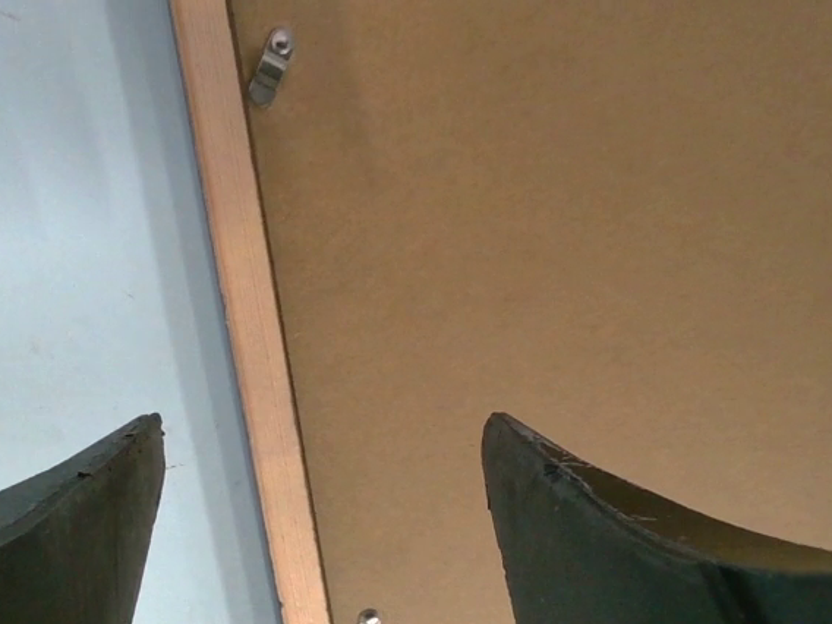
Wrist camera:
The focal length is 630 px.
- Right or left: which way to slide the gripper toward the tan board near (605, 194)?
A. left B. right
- B.
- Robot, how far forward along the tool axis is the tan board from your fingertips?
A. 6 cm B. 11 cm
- B.
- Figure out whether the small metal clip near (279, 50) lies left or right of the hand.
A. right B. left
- B.
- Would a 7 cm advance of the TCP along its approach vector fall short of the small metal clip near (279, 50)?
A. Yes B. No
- A.
